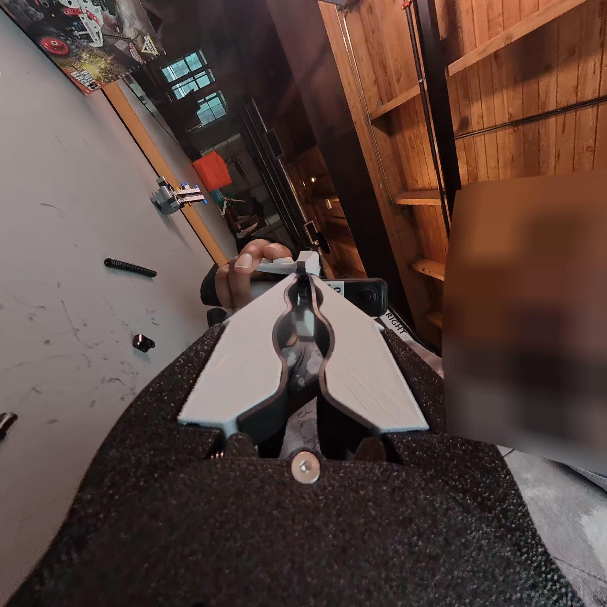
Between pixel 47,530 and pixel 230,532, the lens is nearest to pixel 230,532.
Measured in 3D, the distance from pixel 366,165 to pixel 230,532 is 4543 mm.
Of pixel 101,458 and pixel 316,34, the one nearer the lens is pixel 101,458.
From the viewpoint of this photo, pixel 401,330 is 854 mm away.
